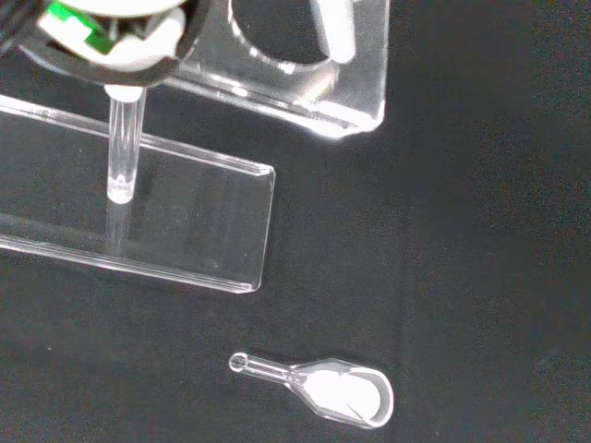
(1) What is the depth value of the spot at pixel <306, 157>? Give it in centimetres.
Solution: roughly 43 cm
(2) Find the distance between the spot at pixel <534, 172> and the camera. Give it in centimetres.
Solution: roughly 50 cm
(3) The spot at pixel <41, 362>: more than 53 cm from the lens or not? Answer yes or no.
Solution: no
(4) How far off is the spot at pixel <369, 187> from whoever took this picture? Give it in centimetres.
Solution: roughly 43 cm
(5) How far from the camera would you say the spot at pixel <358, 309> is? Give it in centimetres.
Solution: roughly 39 cm
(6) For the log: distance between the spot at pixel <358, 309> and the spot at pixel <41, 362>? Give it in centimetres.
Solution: roughly 20 cm
